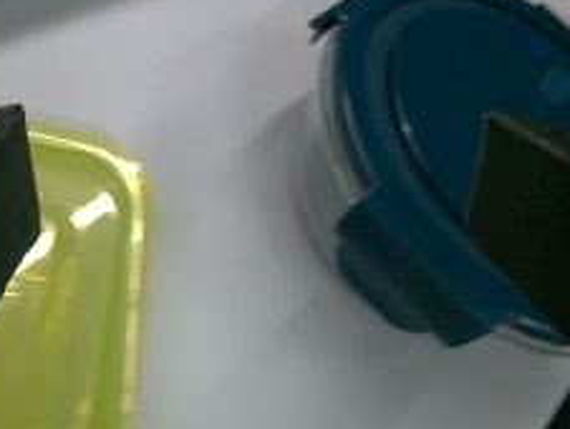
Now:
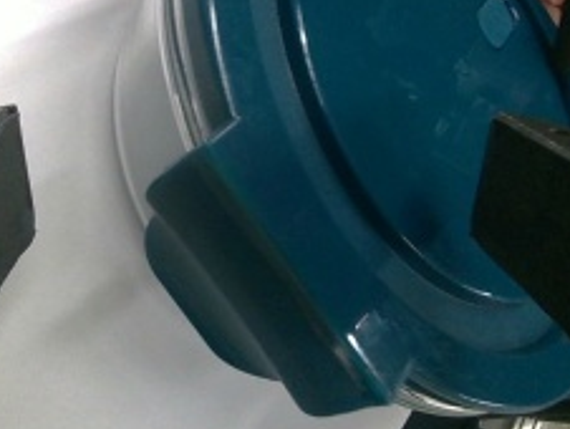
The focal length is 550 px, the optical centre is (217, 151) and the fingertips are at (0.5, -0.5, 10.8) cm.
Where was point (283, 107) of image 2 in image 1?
[403, 175]
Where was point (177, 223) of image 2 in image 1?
[355, 243]
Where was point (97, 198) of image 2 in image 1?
[293, 245]
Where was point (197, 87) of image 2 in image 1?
[351, 166]
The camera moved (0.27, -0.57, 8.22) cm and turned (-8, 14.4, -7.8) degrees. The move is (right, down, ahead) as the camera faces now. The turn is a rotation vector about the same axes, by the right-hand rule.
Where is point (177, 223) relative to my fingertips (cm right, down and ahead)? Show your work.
Match in image 1: (355, 243)
Lens distortion: small
With the camera's turn undone = (355, 243) rotated by (8, -14.4, 7.8) degrees = (205, 172)
Disparity in y = 172 − 223 = -51 px
Pixels from centre = 172 − 151 = 21 px
Depth = (focal length × move down − pixels from centre × move ahead) ÷ disparity = (550 × (-0.57) − 21 × 8.22) ÷ (-51) = (-313.5 − 172.62) ÷ (-51) = -486.12 ÷ (-51) = 9.5 cm
Right of the camera = (x − centre x) × depth ÷ focal length = (177 − 217) × 9.5 ÷ 550 = -0.7 cm
Down from the camera = (y − centre y) × depth ÷ focal length = (223 − 151) × 9.5 ÷ 550 = 1.2 cm
From the fingertips = (right, down, depth) − fingertips = (-0.7, 1.2, 9.5) − (0.5, -0.5, 10.8) = (-1.2, 1.7, -1.3) cm
Would closing now pinch that exact spot? maybe
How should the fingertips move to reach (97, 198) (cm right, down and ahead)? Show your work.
Match in image 1: (293, 245)
Lens distortion: small
With the camera's turn undone = (293, 245) rotated by (8, -14.4, 7.8) degrees = (146, 167)
Disparity in x = 146 − 97 = 49 px
Pixels from centre = 146 − 217 = -71 px
Depth = (focal length × move right − pixels from centre × move ahead) ÷ disparity = (550 × 0.27 − (-71) × 8.22) ÷ 49 = (148.5 − (-583.62)) ÷ 49 = 732.12 ÷ 49 = 14.9 cm
Right of the camera = (x − centre x) × depth ÷ focal length = (97 − 217) × 14.9 ÷ 550 = -3.3 cm
Down from the camera = (y − centre y) × depth ÷ focal length = (198 − 151) × 14.9 ÷ 550 = 1.3 cm
From the fingertips = (right, down, depth) − fingertips = (-3.3, 1.3, 14.9) − (0.5, -0.5, 10.8) = (-3.8, 1.8, 4.1) cm
Would closing now pinch that exact spot? no
